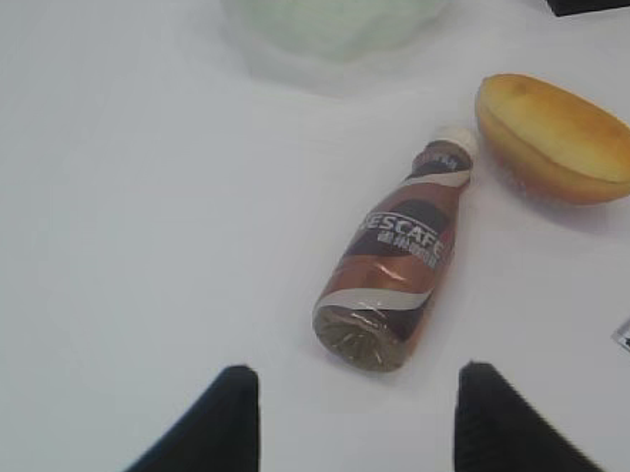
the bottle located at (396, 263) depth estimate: 0.37 m.
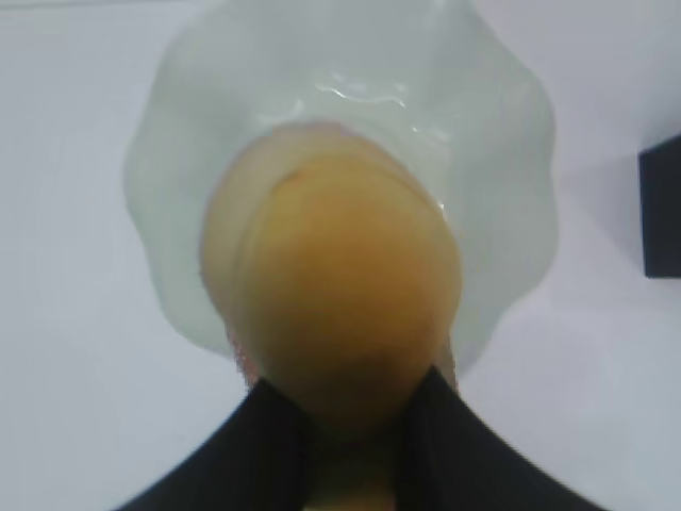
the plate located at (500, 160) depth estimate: 0.30 m.
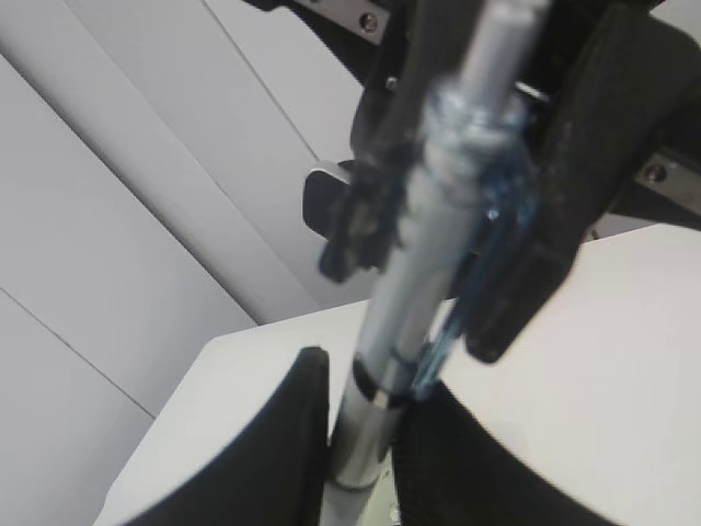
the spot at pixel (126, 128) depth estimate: 1.28 m.
